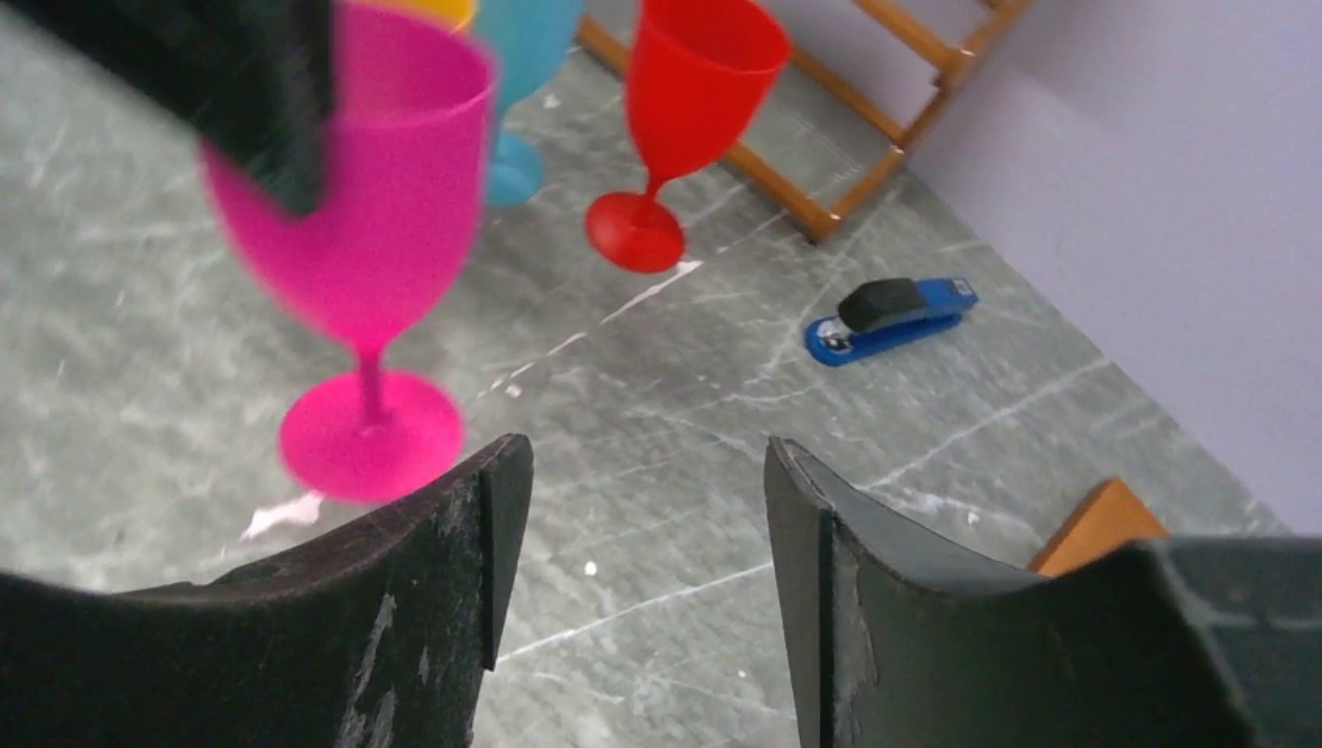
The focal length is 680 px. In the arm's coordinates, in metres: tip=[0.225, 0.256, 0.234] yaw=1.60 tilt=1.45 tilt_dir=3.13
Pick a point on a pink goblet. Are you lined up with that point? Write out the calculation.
Pink goblet: pixel (360, 264)
Spot straight below the gripper: (524, 645)
Error right in the picture ~ -0.076 m
Error up in the picture ~ 0.062 m
Picture right, in the arm's axes = (cos(yaw), sin(yaw)) = (cos(1.60), sin(1.60)) = (-0.029, 1.000)
Picture up, in the arm's axes = (-sin(yaw), cos(yaw)) = (-1.000, -0.029)
Move = error right * picture right + error up * picture up = -0.076 * (-0.029, 1.000) + 0.062 * (-1.000, -0.029) = (-0.060, -0.078) m
Target = tip + move = (0.225, 0.256) + (-0.060, -0.078) = (0.165, 0.178) m
Length of the move = sqrt((-0.060)**2 + (-0.078)**2) = 0.098 m
Lined up (within 0.02 m)? 0.098 >= 0.02, so no
